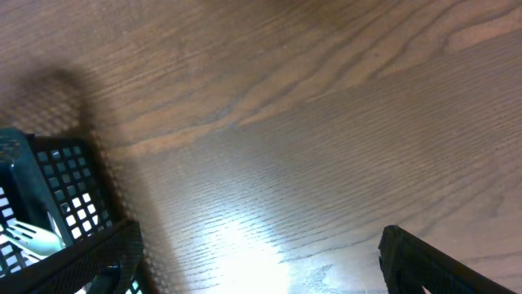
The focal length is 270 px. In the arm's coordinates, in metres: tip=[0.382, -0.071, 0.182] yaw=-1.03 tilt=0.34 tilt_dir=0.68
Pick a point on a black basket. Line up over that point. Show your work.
Black basket: at (66, 189)
Spot straight below the gripper: (268, 161)
Error right in the image ≈ -0.181 m
Error up in the image ≈ -0.017 m
Image right, in the arm's axes = (cos(yaw), sin(yaw)) = (cos(-1.03), sin(-1.03)) = (0.515, -0.857)
Image up, in the arm's axes = (-sin(yaw), cos(yaw)) = (0.857, 0.515)
Move = error right × image right + error up × image up = -0.181 × (0.515, -0.857) + (-0.017) × (0.857, 0.515) = (-0.108, 0.146) m
New position = tip + move = (0.382, -0.071) + (-0.108, 0.146) = (0.274, 0.075) m
Length of the move = √((-0.108)² + 0.146²) = 0.182 m
Lined up before moving (within 0.02 m)? 0.182 ≥ 0.02, so no
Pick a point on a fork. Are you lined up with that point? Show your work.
Fork: at (41, 242)
Spot straight below the gripper: (268, 161)
Error right in the image ≈ -0.247 m
Error up in the image ≈ -0.089 m
Image right, in the arm's axes = (cos(yaw), sin(yaw)) = (cos(-1.03), sin(-1.03)) = (0.515, -0.857)
Image up, in the arm's axes = (-sin(yaw), cos(yaw)) = (0.857, 0.515)
Move = error right × image right + error up × image up = -0.247 × (0.515, -0.857) + (-0.089) × (0.857, 0.515) = (-0.203, 0.166) m
New position = tip + move = (0.382, -0.071) + (-0.203, 0.166) = (0.179, 0.095) m
Length of the move = √((-0.203)² + 0.166²) = 0.262 m
Lined up (within 0.02 m)? 0.262 ≥ 0.02, so no
